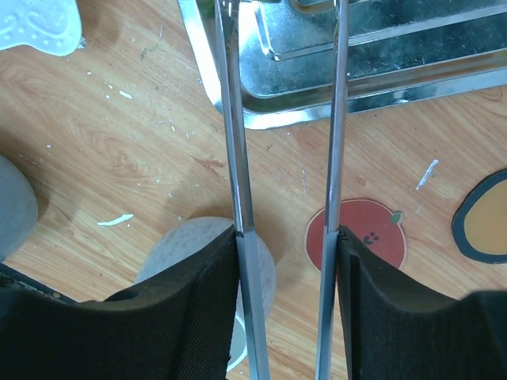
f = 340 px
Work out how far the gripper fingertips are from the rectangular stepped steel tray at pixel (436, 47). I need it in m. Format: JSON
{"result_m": 0.151}
